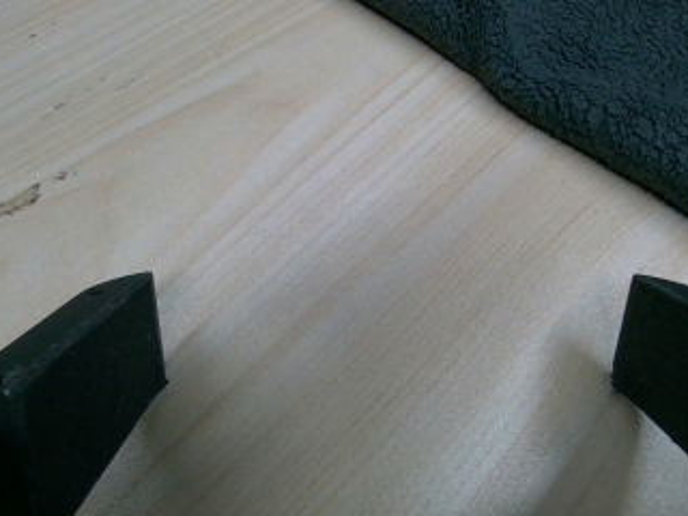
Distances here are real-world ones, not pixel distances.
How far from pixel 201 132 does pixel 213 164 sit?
12 millimetres

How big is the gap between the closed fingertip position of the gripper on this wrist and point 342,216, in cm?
2.0

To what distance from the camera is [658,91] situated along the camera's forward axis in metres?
0.12

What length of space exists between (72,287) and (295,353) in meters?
0.05

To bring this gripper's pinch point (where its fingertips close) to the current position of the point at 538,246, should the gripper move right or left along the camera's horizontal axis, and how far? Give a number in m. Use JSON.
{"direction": "right", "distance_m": 0.035}

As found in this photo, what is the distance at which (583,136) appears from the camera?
120 millimetres

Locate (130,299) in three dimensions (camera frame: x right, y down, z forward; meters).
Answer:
(-0.034, 0.007, 0.073)

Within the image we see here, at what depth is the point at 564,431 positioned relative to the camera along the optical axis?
9.1 centimetres

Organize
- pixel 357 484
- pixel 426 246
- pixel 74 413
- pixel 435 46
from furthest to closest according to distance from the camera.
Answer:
pixel 435 46 → pixel 426 246 → pixel 357 484 → pixel 74 413

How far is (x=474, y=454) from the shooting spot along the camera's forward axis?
8.9 cm

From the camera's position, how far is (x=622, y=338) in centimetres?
8.3

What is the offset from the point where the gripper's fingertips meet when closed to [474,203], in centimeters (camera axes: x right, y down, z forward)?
(2.1, -2.0, 0.2)

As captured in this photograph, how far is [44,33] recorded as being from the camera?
0.14 m

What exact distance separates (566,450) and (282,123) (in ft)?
0.34

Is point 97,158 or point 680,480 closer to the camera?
point 680,480

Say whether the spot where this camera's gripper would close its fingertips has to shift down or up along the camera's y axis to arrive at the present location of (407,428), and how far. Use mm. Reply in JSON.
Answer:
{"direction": "down", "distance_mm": 27}

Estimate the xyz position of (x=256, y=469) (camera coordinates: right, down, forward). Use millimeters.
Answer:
(-16, 40, 88)

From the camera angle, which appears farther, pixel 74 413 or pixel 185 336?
pixel 185 336

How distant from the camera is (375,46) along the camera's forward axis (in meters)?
0.14

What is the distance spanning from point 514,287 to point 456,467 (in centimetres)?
4.1

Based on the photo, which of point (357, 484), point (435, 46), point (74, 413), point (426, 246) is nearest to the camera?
point (74, 413)

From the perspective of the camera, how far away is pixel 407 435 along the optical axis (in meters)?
0.09

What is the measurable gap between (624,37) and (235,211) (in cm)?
11.8

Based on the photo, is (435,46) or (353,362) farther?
(435,46)

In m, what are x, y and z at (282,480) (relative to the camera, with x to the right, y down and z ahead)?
(-0.011, 0.042, 0.087)

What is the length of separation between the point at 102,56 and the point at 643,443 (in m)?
0.17

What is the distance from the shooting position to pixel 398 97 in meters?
0.13
